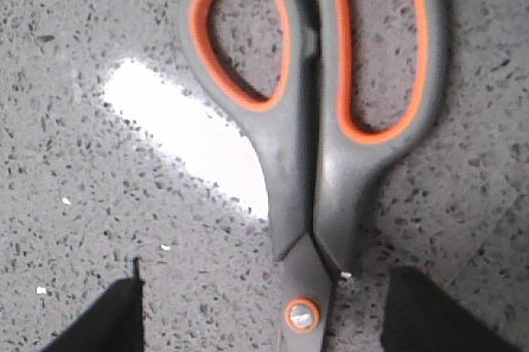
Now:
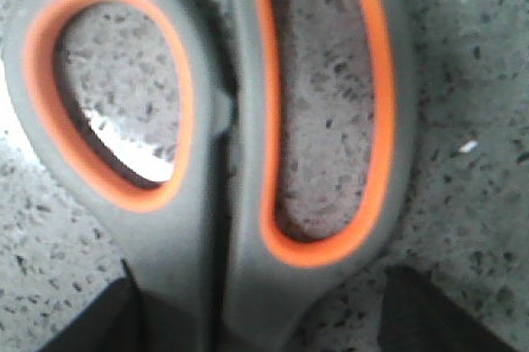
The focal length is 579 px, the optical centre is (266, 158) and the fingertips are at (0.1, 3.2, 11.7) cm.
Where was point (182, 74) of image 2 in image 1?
[282, 18]
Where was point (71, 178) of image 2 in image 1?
[217, 93]
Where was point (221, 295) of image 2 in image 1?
[314, 169]
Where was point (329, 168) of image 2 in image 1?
[398, 84]
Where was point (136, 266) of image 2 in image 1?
[259, 148]
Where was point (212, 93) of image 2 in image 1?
[302, 29]
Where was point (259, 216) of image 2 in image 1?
[336, 110]
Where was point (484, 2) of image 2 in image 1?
out of view
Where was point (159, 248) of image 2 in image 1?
[272, 135]
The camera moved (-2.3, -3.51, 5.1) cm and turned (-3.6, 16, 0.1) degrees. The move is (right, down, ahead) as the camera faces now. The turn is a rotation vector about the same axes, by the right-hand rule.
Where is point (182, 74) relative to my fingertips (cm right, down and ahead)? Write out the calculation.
In image 1: (282, 18)
Lens distortion: small
Corrected for the turn = (282, 18) rotated by (3.6, -16, -0.1) degrees = (116, -27)
Parallax in y = -27 − 74 = -101 px
Pixels from centre = -27 − 158 = -185 px
Depth = (focal length × move down − pixels from centre × move ahead) ÷ parallax = (579 × (-3.51) − (-185) × 5.1) ÷ (-101) = (-2032.29 − (-943.5)) ÷ (-101) = -1088.79 ÷ (-101) = 10.8 cm
Right of the camera = (x − centre x) × depth ÷ focal length = (182 − 266) × 10.8 ÷ 579 = -1.6 cm
Down from the camera = (y − centre y) × depth ÷ focal length = (74 − 158) × 10.8 ÷ 579 = -1.6 cm
From the fingertips = (right, down, depth) − fingertips = (-1.6, -1.6, 10.8) − (0.1, 3.2, 11.7) = (-1.7, -4.8, -0.9) cm
Between the fingers? no
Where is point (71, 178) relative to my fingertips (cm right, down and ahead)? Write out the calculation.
In image 1: (217, 93)
Lens distortion: small
Corrected for the turn = (217, 93) rotated by (3.6, -16, -0.1) degrees = (44, 50)
Parallax in y = 50 − 178 = -128 px
Pixels from centre = 50 − 158 = -108 px
Depth = (focal length × move down − pixels from centre × move ahead) ÷ parallax = (579 × (-3.51) − (-108) × 5.1) ÷ (-128) = (-2032.29 − (-550.8)) ÷ (-128) = -1481.49 ÷ (-128) = 11.6 cm
Right of the camera = (x − centre x) × depth ÷ focal length = (71 − 266) × 11.6 ÷ 579 = -3.9 cm
Down from the camera = (y − centre y) × depth ÷ focal length = (178 − 158) × 11.6 ÷ 579 = 0.4 cm
From the fingertips = (right, down, depth) − fingertips = (-3.9, 0.4, 11.6) − (0.1, 3.2, 11.7) = (-4.0, -2.8, -0.1) cm
Between the fingers? no
